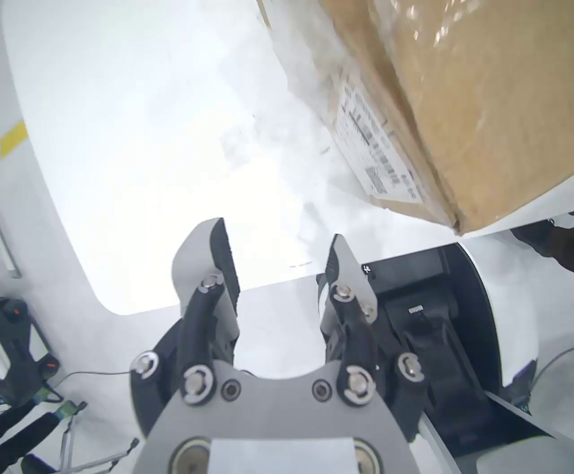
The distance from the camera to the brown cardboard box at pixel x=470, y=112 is 8.8 centimetres.
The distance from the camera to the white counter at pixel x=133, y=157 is 29.2 centimetres.
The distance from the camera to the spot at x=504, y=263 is 50.6 centimetres.
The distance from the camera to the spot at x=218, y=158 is 27.4 centimetres.
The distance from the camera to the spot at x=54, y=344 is 127.5 centimetres.
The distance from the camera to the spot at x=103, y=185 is 30.9 centimetres.
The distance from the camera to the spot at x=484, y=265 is 50.9 centimetres.
